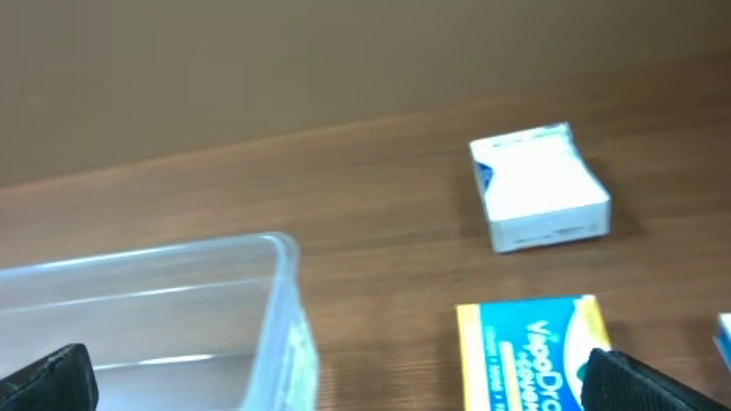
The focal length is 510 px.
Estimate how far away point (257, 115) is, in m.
0.617
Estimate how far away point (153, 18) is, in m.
0.553
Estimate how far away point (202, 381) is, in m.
0.351
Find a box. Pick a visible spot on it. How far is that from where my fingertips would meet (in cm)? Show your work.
Where the fingertips would meet: pixel (351, 373), depth ≈ 9.5 cm
Box: pixel (544, 197), depth ≈ 36.8 cm
Ahead = object depth - fingertip depth = 36.8 - 9.5 = 27.3 cm
Right of the fingertips ≈ 13.8 cm
Down from the fingertips ≈ -2.6 cm
Distance = sqrt(ahead^2 + right^2 + down^2) = sqrt(27.3^2 + 13.8^2 + (-2.6)^2) = 30.7 cm
